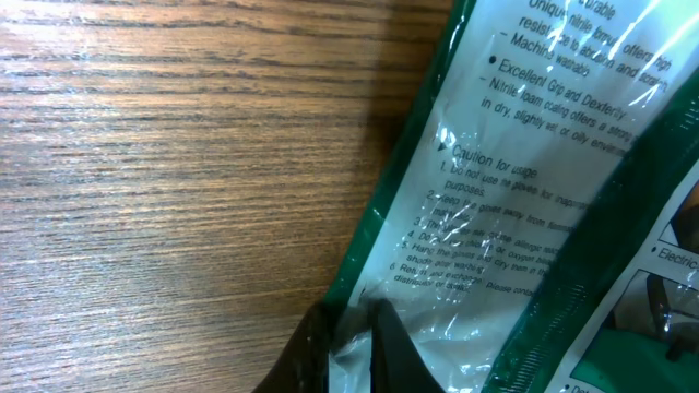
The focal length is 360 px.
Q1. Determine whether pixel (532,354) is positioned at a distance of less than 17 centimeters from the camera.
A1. Yes

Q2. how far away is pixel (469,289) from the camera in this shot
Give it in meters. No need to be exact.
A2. About 0.10 meters

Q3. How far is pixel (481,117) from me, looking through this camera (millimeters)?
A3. About 77 millimeters

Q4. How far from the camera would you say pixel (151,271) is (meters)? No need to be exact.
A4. About 0.08 meters

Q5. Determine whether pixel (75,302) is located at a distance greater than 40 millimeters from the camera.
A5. Yes

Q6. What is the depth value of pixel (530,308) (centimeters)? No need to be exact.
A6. About 11 centimeters

